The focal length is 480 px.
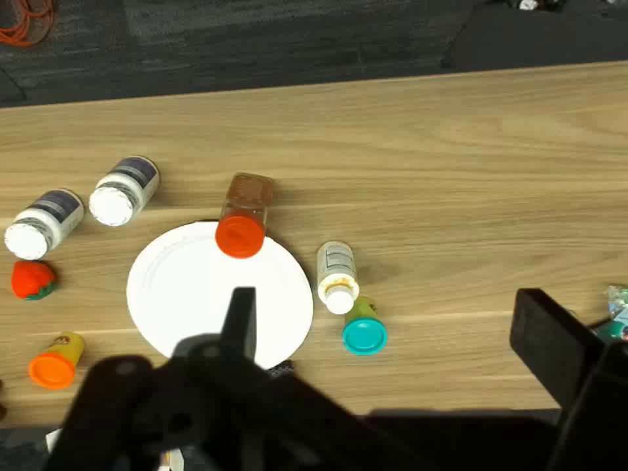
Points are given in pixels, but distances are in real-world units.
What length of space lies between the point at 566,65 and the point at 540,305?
1.320 ft

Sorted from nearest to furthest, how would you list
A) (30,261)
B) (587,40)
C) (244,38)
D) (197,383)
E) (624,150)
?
(197,383) < (624,150) < (30,261) < (587,40) < (244,38)

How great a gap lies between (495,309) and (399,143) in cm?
24.6

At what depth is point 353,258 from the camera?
1.733 ft

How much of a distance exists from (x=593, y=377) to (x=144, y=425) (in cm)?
9.3

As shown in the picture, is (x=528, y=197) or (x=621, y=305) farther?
(x=621, y=305)

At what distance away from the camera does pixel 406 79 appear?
0.46 m

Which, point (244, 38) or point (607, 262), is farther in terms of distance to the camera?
point (244, 38)

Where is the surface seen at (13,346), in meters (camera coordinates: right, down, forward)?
(-0.394, 0.146, 0.614)

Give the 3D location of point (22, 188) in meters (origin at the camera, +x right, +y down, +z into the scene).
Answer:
(-0.317, -0.051, 0.510)

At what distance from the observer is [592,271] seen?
1.851 ft

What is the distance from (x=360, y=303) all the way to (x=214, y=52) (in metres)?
1.13

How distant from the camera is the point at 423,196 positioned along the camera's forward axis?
51.9 cm

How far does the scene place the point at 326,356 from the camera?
24.56 inches

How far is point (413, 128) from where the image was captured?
1.590ft

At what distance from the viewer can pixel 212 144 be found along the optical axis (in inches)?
19.32

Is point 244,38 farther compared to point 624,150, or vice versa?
point 244,38

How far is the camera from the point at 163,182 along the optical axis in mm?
509

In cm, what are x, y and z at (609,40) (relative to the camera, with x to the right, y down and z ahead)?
(32.8, -21.6, 54.8)

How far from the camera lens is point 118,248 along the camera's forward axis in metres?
0.55

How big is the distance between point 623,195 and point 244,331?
52.6 centimetres

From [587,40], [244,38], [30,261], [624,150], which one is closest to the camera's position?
[624,150]

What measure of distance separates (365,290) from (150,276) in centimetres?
25.3
